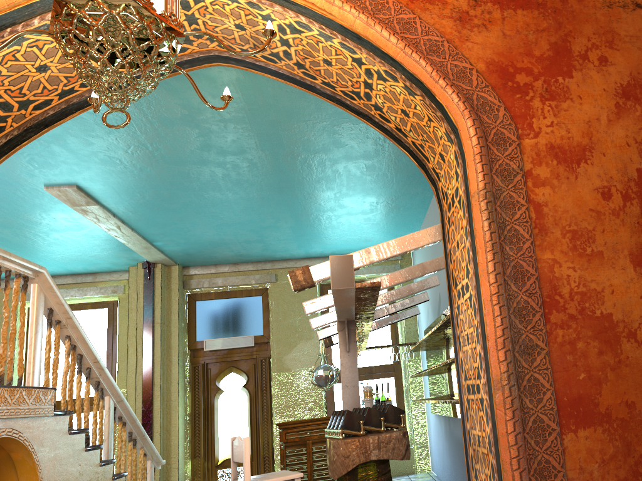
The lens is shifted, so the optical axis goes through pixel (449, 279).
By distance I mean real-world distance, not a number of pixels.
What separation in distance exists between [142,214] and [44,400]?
11.2ft

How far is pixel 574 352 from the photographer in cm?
323

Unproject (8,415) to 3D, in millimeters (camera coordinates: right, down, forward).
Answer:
(-3574, 1115, 4348)

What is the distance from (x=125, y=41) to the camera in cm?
228

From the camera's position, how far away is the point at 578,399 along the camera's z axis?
3175mm

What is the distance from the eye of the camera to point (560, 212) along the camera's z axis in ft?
11.2

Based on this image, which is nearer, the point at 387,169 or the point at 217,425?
the point at 387,169

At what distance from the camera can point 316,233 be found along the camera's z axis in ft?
30.5

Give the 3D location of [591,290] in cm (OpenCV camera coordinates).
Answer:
(89, 7, 334)

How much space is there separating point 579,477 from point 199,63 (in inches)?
168

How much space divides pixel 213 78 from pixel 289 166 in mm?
1947

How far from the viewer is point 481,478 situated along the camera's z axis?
3.60 meters

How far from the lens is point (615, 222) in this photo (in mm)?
3474

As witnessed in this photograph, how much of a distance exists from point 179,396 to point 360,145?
20.6 ft

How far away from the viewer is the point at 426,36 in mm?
3518

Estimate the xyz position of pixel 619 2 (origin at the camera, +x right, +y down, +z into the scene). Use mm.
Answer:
(1188, -1994, 3855)

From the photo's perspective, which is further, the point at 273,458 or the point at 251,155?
the point at 273,458

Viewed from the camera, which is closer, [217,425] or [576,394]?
[576,394]

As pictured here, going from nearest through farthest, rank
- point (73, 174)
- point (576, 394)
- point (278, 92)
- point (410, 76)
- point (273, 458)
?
point (576, 394)
point (410, 76)
point (278, 92)
point (73, 174)
point (273, 458)

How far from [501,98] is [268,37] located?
1645 mm

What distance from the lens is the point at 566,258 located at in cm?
336

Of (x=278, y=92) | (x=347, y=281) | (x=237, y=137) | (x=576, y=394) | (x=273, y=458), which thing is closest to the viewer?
(x=576, y=394)

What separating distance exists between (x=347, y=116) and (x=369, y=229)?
3.95m
